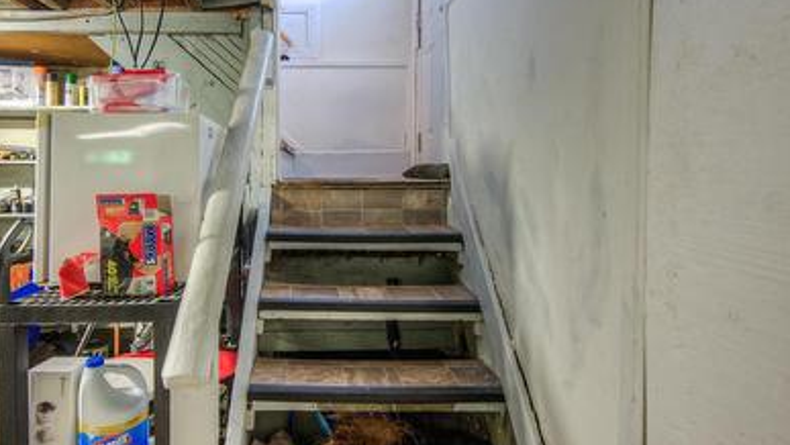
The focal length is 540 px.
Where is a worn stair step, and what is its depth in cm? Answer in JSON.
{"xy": [372, 382], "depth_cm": 184.7}
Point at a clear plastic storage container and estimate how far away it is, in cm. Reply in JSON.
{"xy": [137, 90], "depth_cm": 159.3}
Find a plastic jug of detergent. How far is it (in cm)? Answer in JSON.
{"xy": [113, 423], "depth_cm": 139.7}
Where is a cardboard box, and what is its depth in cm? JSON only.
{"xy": [54, 417], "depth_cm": 140.0}
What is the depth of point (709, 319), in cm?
101.4
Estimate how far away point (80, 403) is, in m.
1.398
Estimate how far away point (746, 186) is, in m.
0.944
